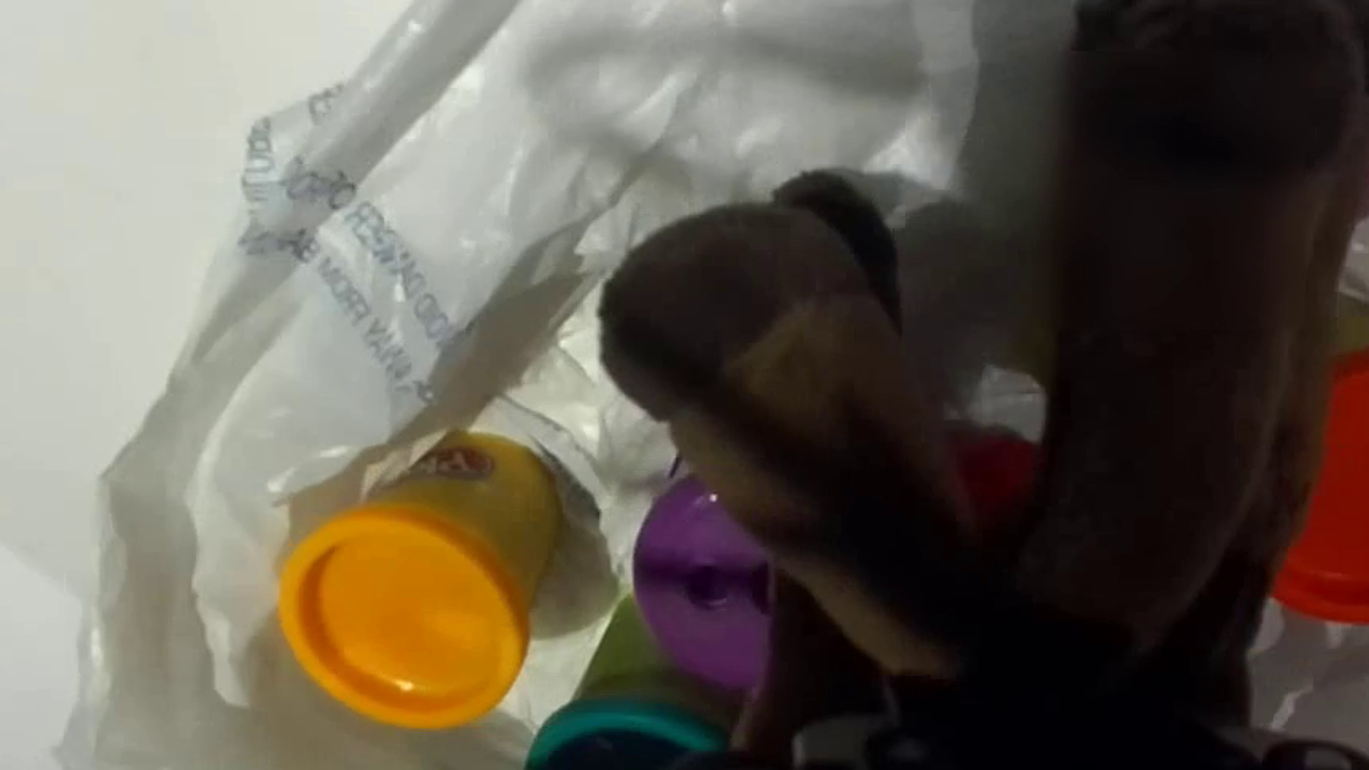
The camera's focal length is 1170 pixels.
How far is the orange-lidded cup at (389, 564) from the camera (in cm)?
22.8
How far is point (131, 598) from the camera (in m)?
0.229
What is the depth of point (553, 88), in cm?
19.4
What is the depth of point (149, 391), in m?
0.283
